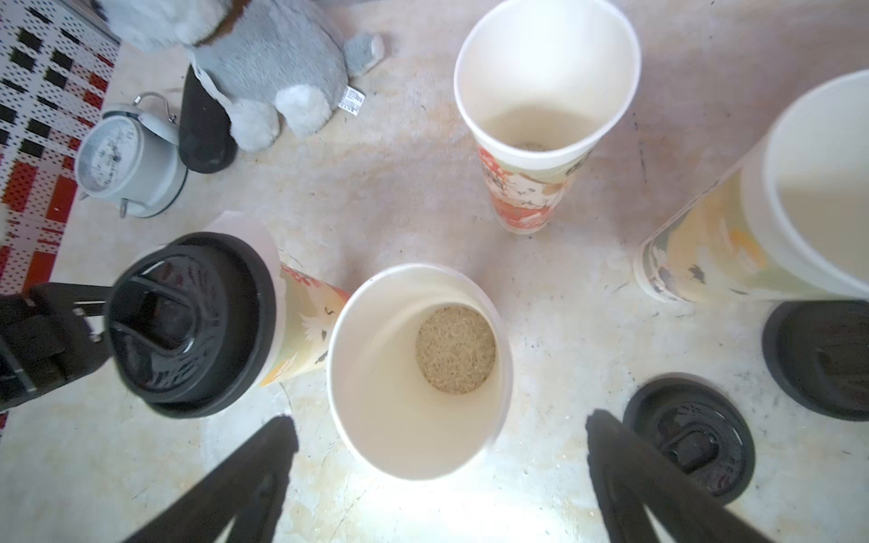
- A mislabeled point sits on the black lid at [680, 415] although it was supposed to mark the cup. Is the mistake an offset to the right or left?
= right
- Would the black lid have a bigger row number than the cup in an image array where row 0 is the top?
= yes
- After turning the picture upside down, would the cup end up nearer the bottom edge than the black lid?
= yes
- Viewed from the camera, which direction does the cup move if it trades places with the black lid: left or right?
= right
